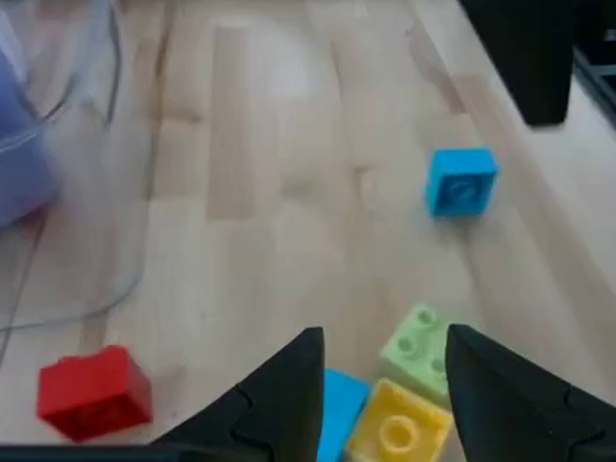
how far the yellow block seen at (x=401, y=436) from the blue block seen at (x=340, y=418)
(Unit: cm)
Somewhere around 2.6cm.

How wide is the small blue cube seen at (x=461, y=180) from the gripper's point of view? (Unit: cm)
About 3.7cm.

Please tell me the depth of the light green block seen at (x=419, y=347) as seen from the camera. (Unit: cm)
It's 19.7cm away.

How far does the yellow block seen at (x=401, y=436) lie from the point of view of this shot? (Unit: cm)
I'd say 17.5cm.

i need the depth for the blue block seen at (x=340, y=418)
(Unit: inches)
About 6.6in from the camera.

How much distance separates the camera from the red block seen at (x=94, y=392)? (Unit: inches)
That's 6.7in.

